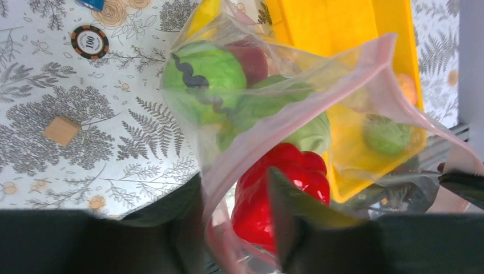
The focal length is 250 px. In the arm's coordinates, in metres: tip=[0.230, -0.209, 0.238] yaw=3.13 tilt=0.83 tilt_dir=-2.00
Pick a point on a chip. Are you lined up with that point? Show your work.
Chip: at (89, 42)
Going straight down, the gripper lands at: (178, 133)
Offset right in the picture ≈ -0.104 m
Offset up in the picture ≈ 0.116 m
Picture right, in the arm's axes = (cos(yaw), sin(yaw)) = (cos(3.13), sin(3.13)) = (-1.000, 0.012)
Picture up, in the arm's axes = (-sin(yaw), cos(yaw)) = (-0.012, -1.000)
Move = offset right * picture right + offset up * picture up = -0.104 * (-1.000, 0.012) + 0.116 * (-0.012, -1.000) = (0.103, -0.117) m
New position = tip + move = (0.230, -0.209) + (0.103, -0.117) = (0.333, -0.326) m
Length of the move = sqrt(0.103^2 + (-0.117)^2) = 0.156 m
Lined up (within 0.02 m)? 0.156 >= 0.02, so no
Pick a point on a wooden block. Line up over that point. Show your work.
Wooden block: at (61, 131)
Going straight down, the gripper lands at: (178, 133)
Offset right in the picture ≈ -0.137 m
Offset up in the picture ≈ 0.009 m
Picture right, in the arm's axes = (cos(yaw), sin(yaw)) = (cos(3.13), sin(3.13)) = (-1.000, 0.012)
Picture up, in the arm's axes = (-sin(yaw), cos(yaw)) = (-0.012, -1.000)
Move = offset right * picture right + offset up * picture up = -0.137 * (-1.000, 0.012) + 0.009 * (-0.012, -1.000) = (0.137, -0.011) m
New position = tip + move = (0.230, -0.209) + (0.137, -0.011) = (0.367, -0.220) m
Length of the move = sqrt(0.137^2 + (-0.011)^2) = 0.137 m
Lined up before moving (within 0.02 m)? 0.137 >= 0.02, so no
